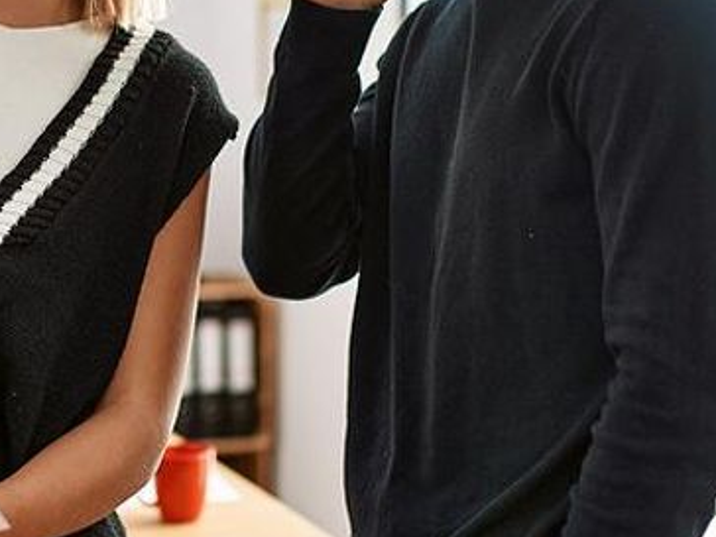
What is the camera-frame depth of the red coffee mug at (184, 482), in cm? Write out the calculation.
Opposite edges: (189, 439), (173, 524)
Physical size across the line of sight ≈ 12.3 cm
Size in pixels = sqrt((189 - 173)^2 + (524 - 439)^2) = 86 px
Focal length ≈ 1750 px
Distance from the camera = focal length * physical size / size in pixels = 1750 * 12.3 / 86 = 250.3 cm
